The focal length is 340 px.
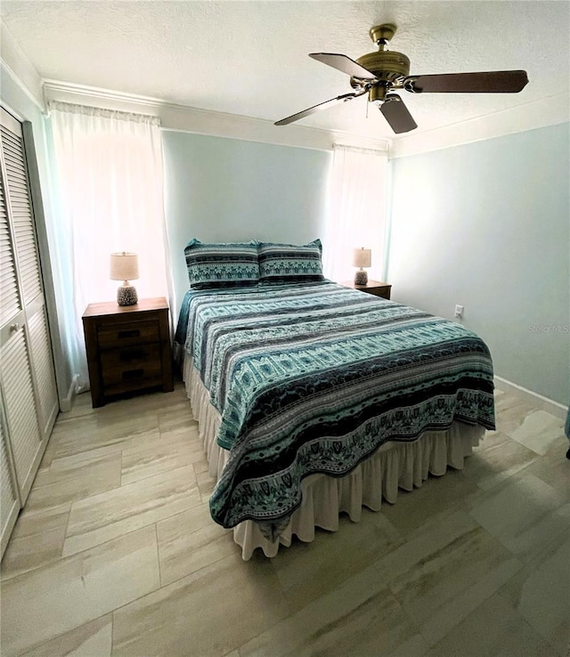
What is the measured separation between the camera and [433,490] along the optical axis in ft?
5.99

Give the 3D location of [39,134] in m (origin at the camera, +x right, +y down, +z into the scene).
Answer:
(-1.66, -1.31, 2.27)

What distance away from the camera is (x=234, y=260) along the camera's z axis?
2930mm

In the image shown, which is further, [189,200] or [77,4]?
[189,200]

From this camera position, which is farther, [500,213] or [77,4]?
[500,213]

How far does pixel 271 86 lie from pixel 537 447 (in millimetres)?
2995

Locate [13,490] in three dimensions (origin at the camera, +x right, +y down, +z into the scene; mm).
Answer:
(-1271, 758, 1578)

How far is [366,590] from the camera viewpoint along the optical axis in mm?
1333

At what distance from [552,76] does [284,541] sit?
122 inches

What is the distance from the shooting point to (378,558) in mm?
1460

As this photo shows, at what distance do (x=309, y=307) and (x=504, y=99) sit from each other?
2149mm

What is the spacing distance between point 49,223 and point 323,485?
2518mm

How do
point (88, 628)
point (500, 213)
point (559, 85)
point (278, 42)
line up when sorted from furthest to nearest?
1. point (500, 213)
2. point (559, 85)
3. point (278, 42)
4. point (88, 628)

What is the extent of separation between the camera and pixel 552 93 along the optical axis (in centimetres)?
238

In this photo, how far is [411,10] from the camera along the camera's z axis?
148 centimetres

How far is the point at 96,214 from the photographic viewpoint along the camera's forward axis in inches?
104

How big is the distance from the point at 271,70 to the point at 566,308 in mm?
2629

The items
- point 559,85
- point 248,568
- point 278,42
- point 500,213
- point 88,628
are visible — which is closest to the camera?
point 88,628

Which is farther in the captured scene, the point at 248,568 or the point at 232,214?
the point at 232,214

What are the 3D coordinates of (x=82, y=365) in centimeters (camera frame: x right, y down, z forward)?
(-169, 31, 281)

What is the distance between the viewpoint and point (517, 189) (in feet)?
8.79

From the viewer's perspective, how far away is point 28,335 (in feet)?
6.29

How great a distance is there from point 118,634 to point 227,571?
0.41 metres
